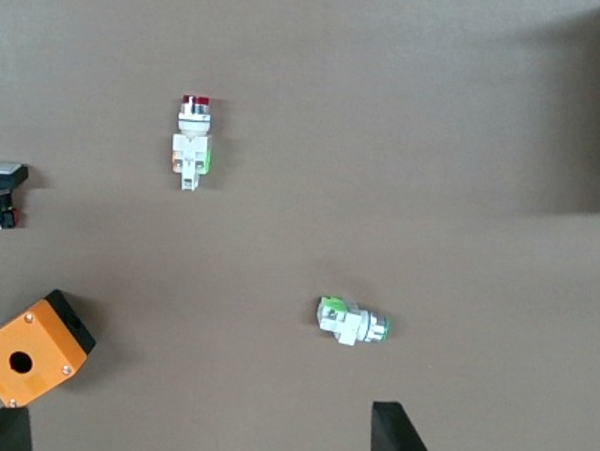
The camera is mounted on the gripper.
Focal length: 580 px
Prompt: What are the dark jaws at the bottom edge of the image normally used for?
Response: Grasping and holding objects.

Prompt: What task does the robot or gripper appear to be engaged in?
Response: It appears to be preparing to pick up or assemble electrical push-button parts.

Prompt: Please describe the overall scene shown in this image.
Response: Several small electrical components rest on a plain greyish-brown surface, viewed from above. Two of them are mostly white with coloured ends, and an orange and black enclosure with a round hole lies at the left, below a partly visible dark component. Two dark gripper fingers are visible along the bottom edge.

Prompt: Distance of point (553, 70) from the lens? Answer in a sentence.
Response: The depth of point (553, 70) is 21 inches.

